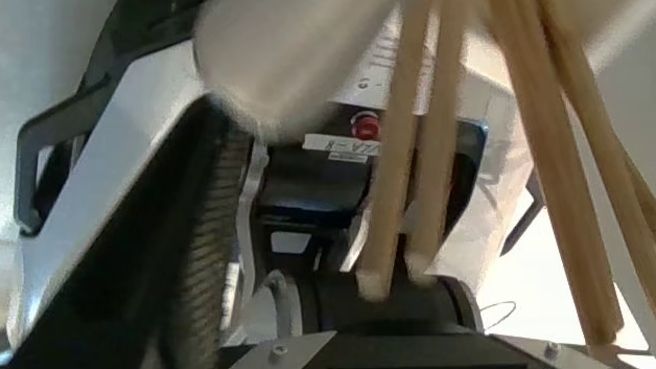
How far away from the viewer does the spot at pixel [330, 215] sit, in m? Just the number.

0.650

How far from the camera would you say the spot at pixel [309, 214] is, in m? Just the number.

0.649

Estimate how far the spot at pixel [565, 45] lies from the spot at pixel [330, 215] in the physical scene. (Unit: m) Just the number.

0.480

